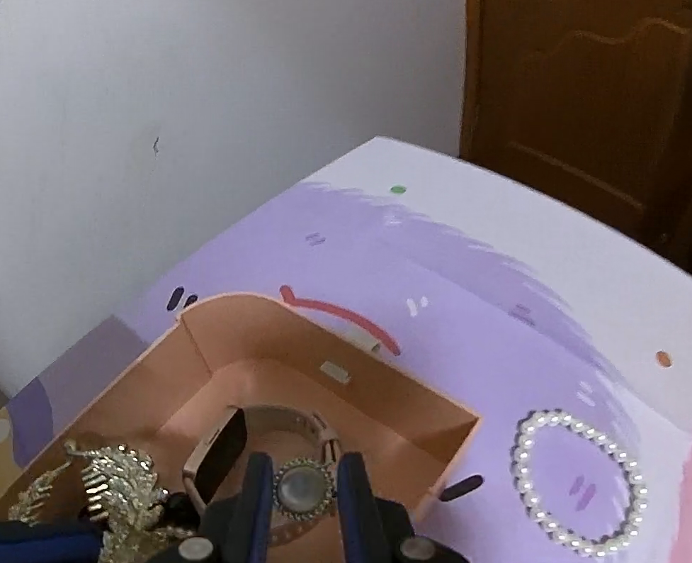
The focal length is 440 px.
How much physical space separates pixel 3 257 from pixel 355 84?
878 mm

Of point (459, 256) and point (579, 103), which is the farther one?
point (579, 103)

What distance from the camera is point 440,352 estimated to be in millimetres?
225

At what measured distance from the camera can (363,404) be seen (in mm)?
190

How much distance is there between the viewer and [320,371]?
19.8 centimetres

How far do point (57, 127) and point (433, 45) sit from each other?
1.061m

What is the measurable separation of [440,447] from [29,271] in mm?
750

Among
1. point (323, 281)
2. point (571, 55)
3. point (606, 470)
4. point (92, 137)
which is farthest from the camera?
point (571, 55)

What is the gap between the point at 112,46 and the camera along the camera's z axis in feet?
1.853

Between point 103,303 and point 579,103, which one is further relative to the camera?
point 579,103

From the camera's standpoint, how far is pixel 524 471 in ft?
0.564

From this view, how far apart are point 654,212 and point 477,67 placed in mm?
754

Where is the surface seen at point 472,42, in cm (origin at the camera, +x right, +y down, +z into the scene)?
(44.1, -82.7, 127.7)

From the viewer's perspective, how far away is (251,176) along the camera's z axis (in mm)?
933

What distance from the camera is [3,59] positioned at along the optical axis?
0.434 m

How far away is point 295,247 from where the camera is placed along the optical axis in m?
0.293

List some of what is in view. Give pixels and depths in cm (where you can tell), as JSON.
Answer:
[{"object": "watch", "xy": [225, 453], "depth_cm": 16.5}, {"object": "pearl bracelet", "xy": [579, 481]}, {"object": "round grey-stone pendant", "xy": [303, 486], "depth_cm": 11.4}, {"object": "pink box", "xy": [232, 304], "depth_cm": 19.2}]

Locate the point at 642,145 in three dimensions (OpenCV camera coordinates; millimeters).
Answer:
(917, -459, 1067)
